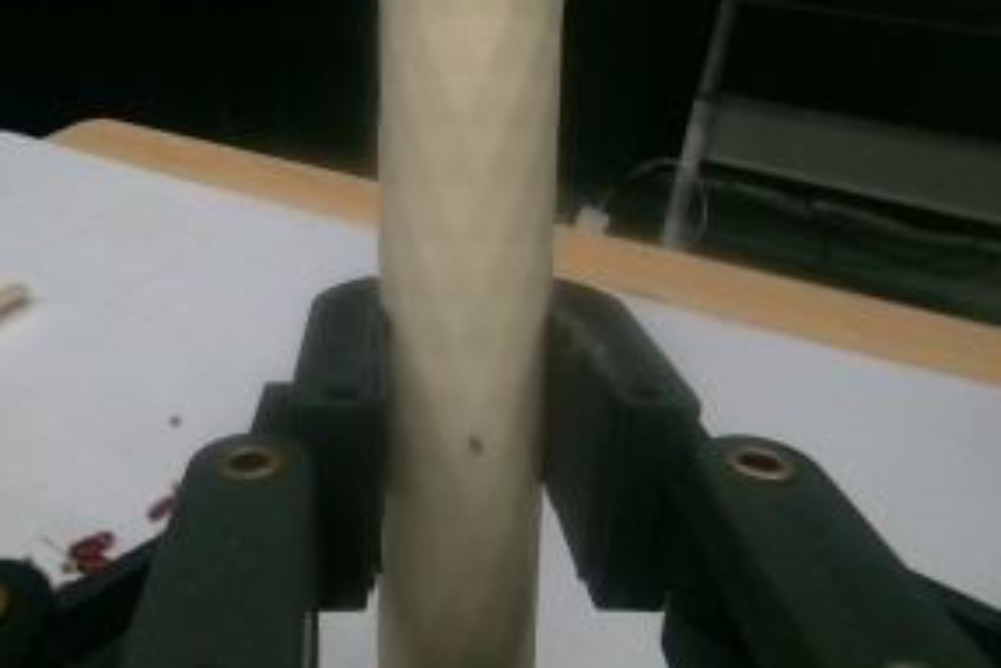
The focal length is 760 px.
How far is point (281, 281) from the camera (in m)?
0.46
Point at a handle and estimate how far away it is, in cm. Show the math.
Position in the image: (463, 306)
Opposite edges: (390, 321), (544, 321)
Size in pixels = 544 − 390 = 154 px
Actual size ≈ 1.9 cm
Distance from the camera = focal length × actual size ÷ size in pixels = 760 × 1.9 ÷ 154 = 9.4 cm
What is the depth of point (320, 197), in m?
0.59
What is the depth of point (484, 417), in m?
0.09
